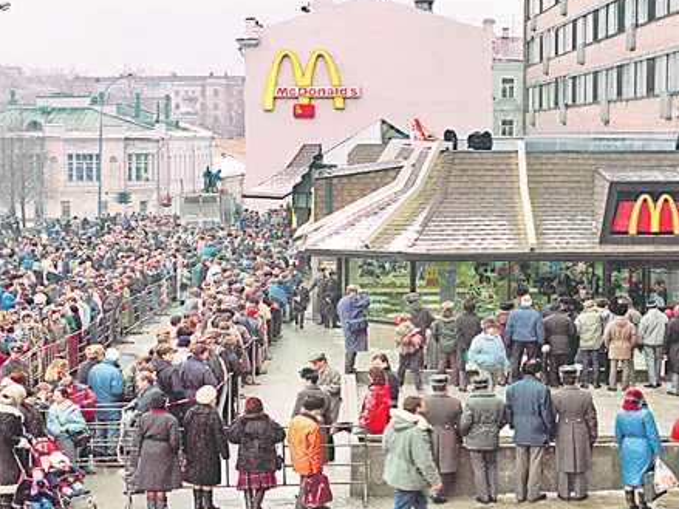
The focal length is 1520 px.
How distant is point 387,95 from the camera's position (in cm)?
7544

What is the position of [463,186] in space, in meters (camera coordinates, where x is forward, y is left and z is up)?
(26.18, -2.12, 1.17)

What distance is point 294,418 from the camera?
49.5 feet

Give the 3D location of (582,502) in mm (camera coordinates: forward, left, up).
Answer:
(16000, -2539, -2589)

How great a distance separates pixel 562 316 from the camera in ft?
68.4

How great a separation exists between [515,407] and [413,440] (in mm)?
2298

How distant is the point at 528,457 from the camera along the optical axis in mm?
15975

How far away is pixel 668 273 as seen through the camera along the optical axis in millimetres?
25130

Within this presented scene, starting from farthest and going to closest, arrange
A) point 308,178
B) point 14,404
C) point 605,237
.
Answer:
1. point 308,178
2. point 605,237
3. point 14,404

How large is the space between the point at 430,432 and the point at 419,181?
10.9 meters

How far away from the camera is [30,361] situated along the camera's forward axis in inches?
836

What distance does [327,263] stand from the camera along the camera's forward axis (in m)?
34.1

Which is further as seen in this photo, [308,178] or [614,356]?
[308,178]

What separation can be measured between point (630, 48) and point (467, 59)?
21452 mm

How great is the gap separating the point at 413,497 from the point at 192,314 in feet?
36.4

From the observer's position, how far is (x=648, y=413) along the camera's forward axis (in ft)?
50.2

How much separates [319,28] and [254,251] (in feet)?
111

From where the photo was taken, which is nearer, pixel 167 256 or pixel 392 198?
pixel 392 198

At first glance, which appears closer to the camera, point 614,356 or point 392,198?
point 614,356

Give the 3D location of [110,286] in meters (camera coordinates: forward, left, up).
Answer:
(30.08, 4.56, -0.65)

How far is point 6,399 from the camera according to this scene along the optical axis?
1516 centimetres

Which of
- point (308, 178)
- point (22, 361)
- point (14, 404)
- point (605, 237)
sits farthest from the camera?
point (308, 178)

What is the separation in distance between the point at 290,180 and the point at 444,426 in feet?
109
